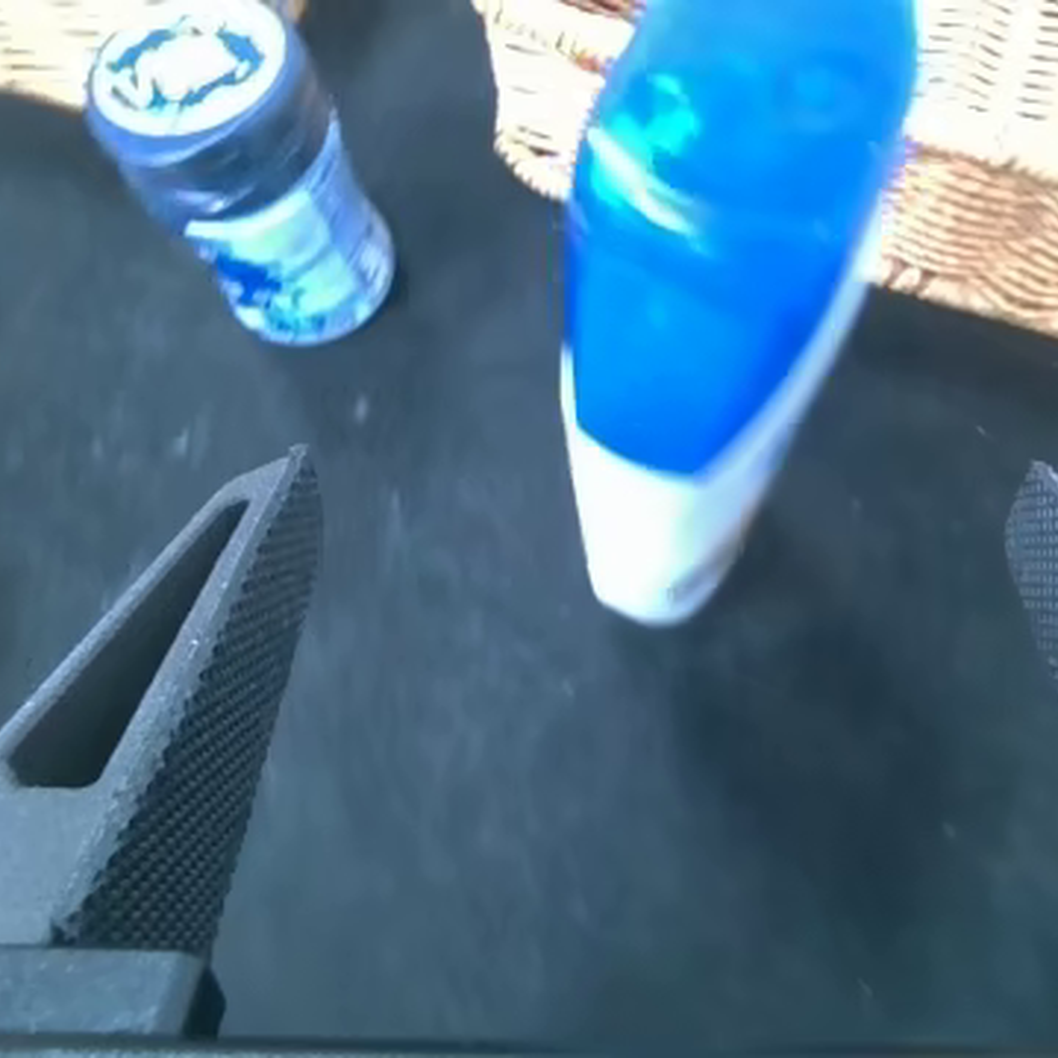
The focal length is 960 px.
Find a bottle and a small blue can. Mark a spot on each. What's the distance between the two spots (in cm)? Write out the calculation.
Bottle: at (739, 148), depth ~ 8.9 cm
Small blue can: at (210, 119), depth ~ 18.8 cm
Offset in the image plane ~ 10.1 cm
Depth offset = 18.8 - 8.9 = 9.9 cm
Total distance = sqrt(offset in the image plane**2 + depth offset**2) = sqrt(10.1**2 + 9.9**2) = 14.1 cm
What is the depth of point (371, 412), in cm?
26.3
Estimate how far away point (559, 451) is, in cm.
25.8
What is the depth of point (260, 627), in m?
0.106
